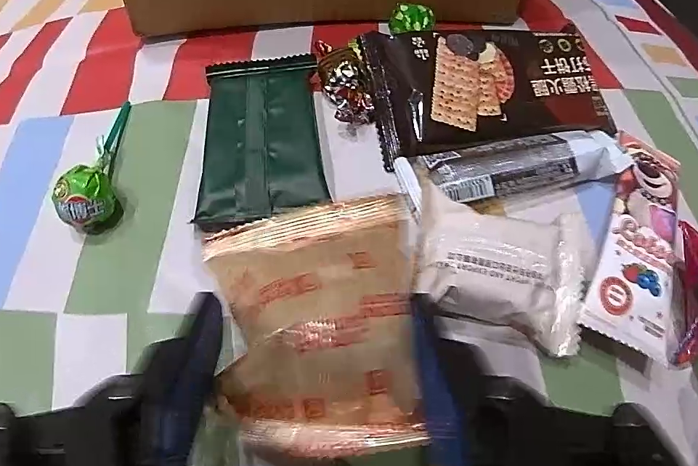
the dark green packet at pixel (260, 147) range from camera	17.9 cm
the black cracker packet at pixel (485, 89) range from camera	18.0 cm
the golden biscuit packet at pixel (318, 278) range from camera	11.0 cm
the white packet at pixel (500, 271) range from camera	12.4 cm
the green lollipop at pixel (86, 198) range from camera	15.4 cm
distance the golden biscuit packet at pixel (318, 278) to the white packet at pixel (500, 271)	5.7 cm
